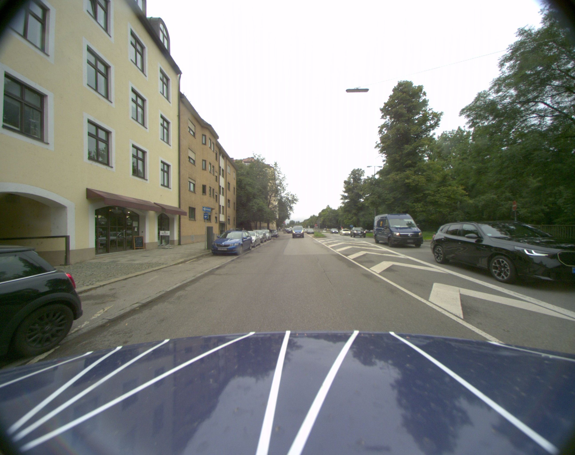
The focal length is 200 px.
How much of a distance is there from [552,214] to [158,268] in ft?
269

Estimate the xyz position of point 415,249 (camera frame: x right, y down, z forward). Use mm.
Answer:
(8648, 1347, 13809)

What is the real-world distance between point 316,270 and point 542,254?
600cm

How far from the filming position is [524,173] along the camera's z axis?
9868 mm

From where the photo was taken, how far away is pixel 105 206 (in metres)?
9.21

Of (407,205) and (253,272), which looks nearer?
(253,272)

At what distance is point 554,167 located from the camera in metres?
9.88

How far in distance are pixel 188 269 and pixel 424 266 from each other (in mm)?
9691

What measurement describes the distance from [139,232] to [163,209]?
207 centimetres

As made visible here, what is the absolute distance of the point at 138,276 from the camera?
7.27 m

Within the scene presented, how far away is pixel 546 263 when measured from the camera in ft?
15.6

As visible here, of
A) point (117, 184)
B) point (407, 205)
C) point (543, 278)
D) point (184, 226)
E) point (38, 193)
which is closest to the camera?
point (543, 278)

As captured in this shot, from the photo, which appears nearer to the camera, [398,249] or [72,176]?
[72,176]

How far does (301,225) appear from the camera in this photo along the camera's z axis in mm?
34997

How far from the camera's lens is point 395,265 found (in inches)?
334

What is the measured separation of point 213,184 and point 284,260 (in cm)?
1731

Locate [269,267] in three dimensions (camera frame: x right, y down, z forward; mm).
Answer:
(-858, 1651, 8940)

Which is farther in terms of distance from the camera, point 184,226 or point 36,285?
point 184,226

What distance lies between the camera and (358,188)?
48.6 meters

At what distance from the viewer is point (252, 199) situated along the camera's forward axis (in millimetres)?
36547

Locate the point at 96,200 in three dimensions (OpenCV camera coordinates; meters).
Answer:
(-8.63, -1.33, 9.05)

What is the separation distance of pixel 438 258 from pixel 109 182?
15809 mm

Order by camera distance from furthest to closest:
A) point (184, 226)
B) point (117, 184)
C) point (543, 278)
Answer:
point (184, 226), point (117, 184), point (543, 278)
